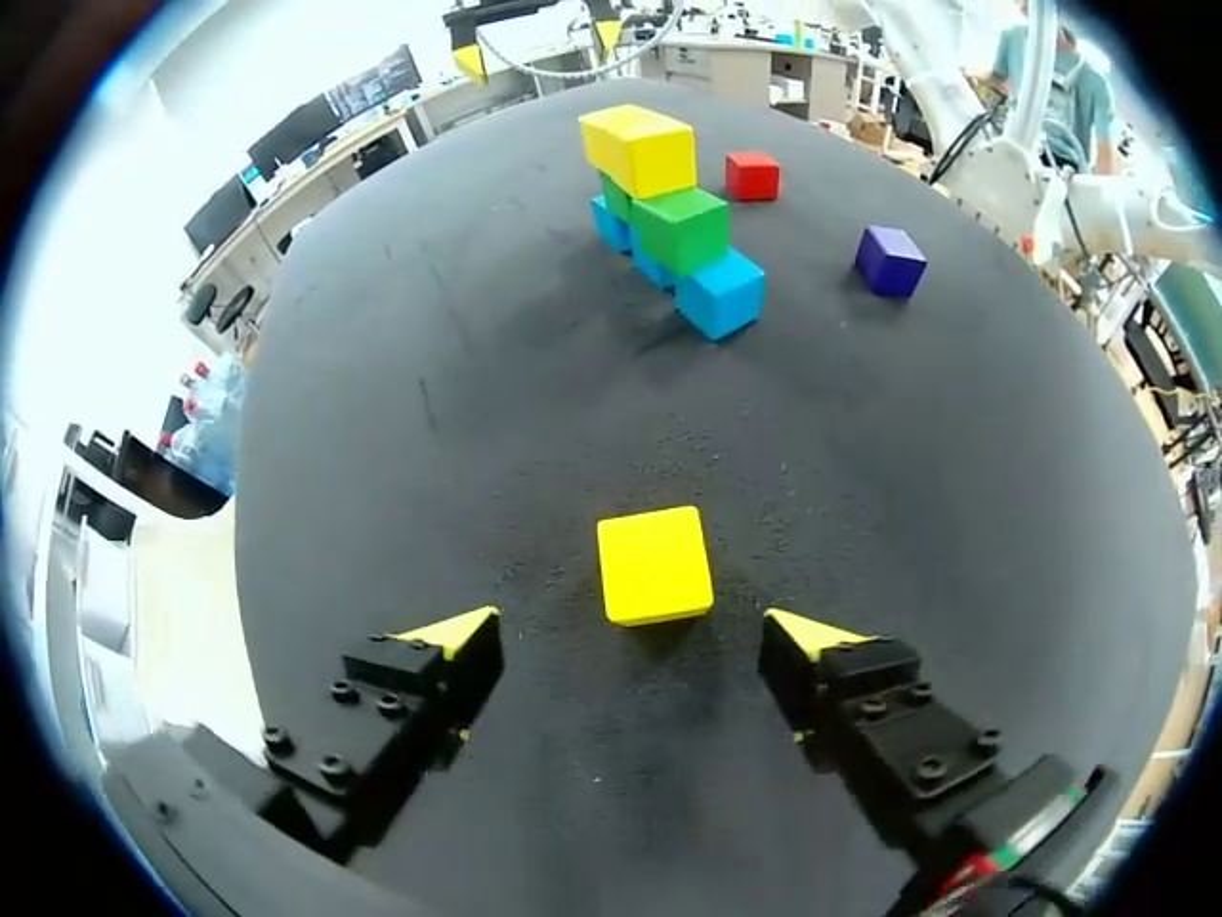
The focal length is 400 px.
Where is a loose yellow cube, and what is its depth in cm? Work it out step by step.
Location: (653, 562)
Opposite edges: (644, 512), (662, 621)
Size in pixels = sqrt((662 - 644)**2 + (621 - 512)**2) = 110 px
Actual size ~ 3.2 cm
Depth = focal length * actual size / size in pixels = 400 * 3.2 / 110 = 11.6 cm
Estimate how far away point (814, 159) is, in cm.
27.0
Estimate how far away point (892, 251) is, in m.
0.16
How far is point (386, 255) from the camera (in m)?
0.28
